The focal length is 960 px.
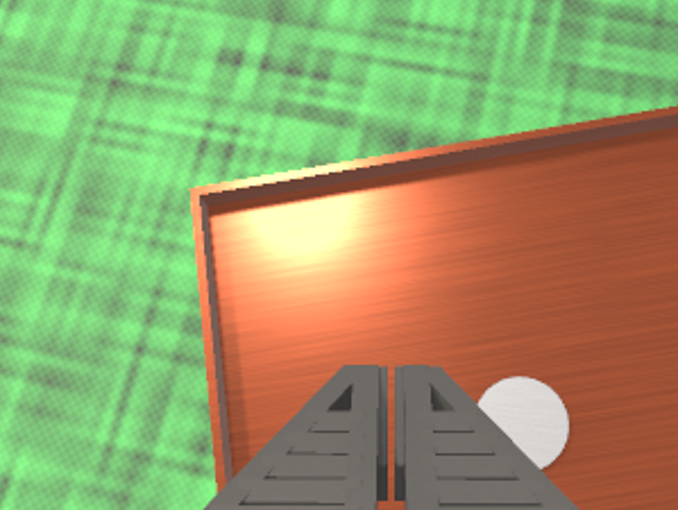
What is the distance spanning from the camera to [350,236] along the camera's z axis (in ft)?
0.850

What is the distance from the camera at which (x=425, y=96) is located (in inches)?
10.72

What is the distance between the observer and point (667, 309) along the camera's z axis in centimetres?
24.3

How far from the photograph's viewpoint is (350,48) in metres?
0.280

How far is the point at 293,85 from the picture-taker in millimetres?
278

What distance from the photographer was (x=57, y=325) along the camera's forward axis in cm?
26.5

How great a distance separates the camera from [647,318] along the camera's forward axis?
0.243 meters

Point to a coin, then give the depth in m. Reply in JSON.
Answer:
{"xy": [529, 415], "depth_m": 0.237}

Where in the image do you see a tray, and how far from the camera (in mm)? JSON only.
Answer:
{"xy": [656, 377], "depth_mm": 238}
